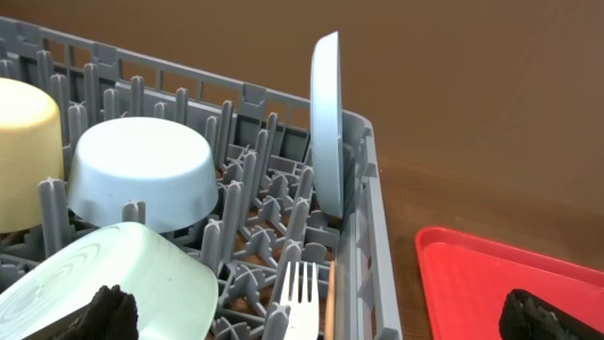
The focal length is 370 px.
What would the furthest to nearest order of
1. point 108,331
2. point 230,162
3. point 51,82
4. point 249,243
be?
1. point 230,162
2. point 51,82
3. point 249,243
4. point 108,331

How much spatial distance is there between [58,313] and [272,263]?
203 millimetres

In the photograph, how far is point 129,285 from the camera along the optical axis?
143 millimetres

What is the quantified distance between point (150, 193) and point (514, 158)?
578 millimetres

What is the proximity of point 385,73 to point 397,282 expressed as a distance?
0.336 meters

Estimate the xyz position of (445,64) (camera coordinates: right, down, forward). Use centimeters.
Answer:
(21.7, -16.0, 55.2)

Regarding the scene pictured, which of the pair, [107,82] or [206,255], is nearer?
[206,255]

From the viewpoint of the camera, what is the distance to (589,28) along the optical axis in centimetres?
50.4

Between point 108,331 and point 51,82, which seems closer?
point 108,331

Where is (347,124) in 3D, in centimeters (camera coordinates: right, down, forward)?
(5.8, -5.7, 46.4)

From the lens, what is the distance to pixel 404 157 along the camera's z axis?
0.629 metres

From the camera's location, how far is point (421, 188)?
55.4cm

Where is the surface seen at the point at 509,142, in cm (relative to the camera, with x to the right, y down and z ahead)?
(34.2, -4.5, 59.4)

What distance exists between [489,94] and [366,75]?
19.4cm

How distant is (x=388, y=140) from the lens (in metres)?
0.618

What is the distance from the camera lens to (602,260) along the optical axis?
49.1cm

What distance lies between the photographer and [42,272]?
0.182 meters

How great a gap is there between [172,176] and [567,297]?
1.440 feet

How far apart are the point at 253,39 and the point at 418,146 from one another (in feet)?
1.039

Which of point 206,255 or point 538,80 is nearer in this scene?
point 206,255

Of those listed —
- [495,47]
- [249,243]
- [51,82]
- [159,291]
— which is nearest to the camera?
[159,291]

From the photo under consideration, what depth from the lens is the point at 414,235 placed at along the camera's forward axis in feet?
1.439

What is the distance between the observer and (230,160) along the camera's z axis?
18.21 inches
